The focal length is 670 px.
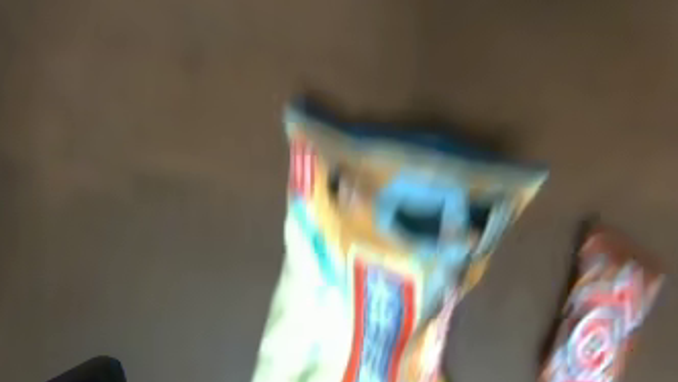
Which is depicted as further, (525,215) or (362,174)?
(525,215)

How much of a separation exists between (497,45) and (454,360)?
7.01 inches

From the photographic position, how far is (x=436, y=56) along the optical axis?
0.374m

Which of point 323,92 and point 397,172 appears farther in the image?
point 323,92

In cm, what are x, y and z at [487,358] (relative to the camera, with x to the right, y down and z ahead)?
(8.1, 9.1, 35.6)

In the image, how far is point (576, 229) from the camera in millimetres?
358

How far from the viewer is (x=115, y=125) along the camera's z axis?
0.386 metres

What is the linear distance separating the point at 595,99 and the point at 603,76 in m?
0.015

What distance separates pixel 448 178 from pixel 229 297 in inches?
5.42

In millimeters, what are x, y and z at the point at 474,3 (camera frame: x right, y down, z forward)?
(79, -109, 375)

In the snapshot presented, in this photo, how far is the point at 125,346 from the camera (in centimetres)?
37.4

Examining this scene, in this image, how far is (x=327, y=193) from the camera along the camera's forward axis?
32.4 cm

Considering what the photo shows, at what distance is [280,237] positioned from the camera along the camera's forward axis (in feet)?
1.221

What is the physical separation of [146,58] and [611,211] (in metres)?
0.275

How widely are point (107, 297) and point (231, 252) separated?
6.9 centimetres

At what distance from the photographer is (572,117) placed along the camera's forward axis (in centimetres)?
36.3

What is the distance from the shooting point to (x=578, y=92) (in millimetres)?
364

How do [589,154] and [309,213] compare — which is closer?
[309,213]

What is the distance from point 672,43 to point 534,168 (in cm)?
11.3

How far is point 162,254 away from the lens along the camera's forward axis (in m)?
0.377

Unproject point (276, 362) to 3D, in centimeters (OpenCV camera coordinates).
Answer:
(-3.0, 8.6, 34.5)
